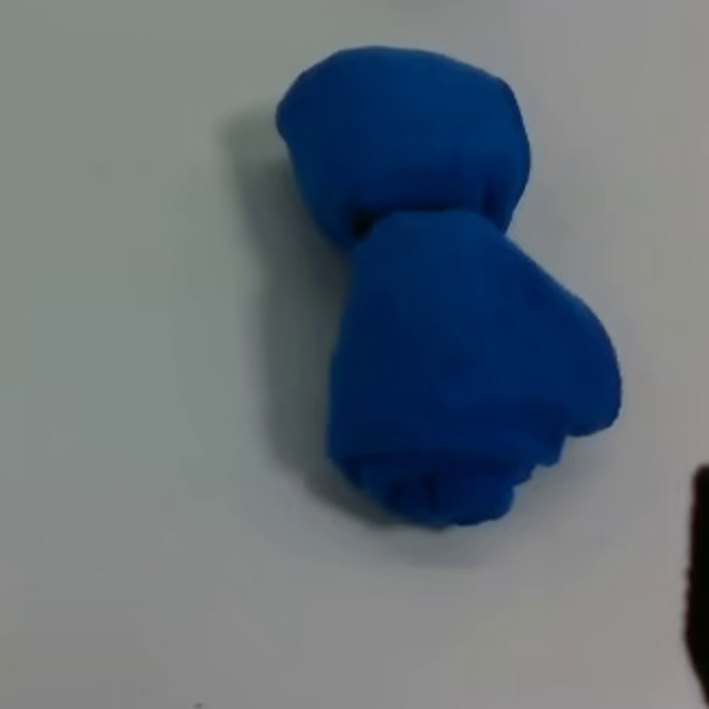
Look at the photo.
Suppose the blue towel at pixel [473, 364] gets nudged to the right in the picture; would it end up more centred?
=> No.
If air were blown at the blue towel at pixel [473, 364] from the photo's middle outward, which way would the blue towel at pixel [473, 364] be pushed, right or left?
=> Right.
